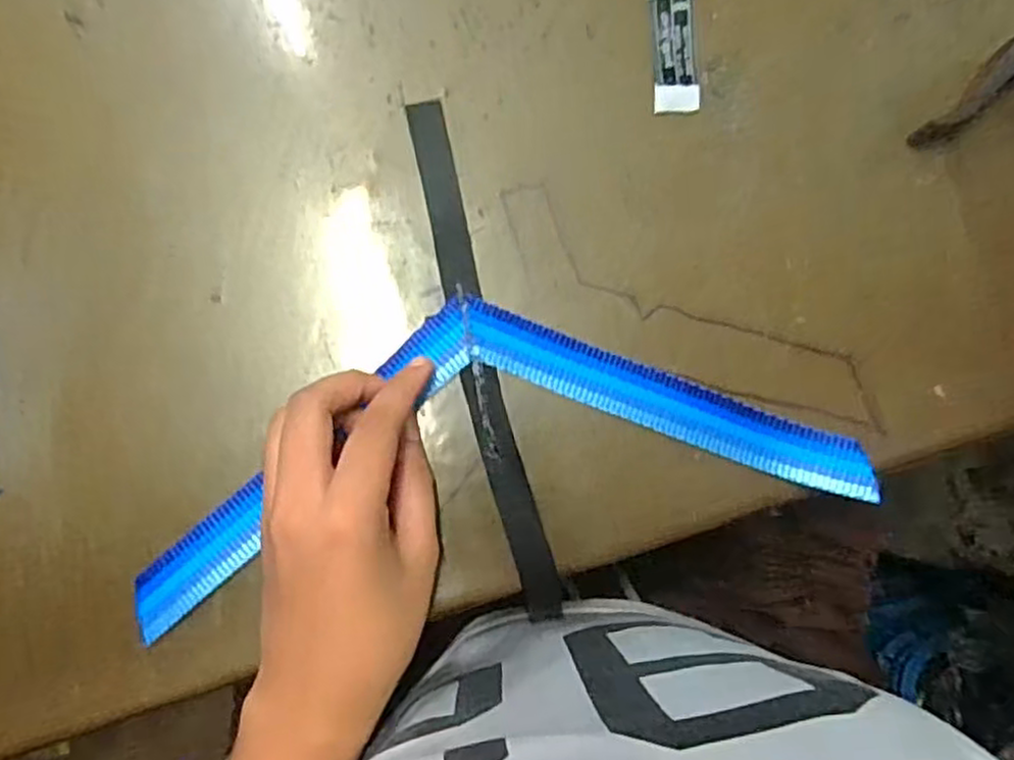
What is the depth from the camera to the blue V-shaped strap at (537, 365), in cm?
31.3
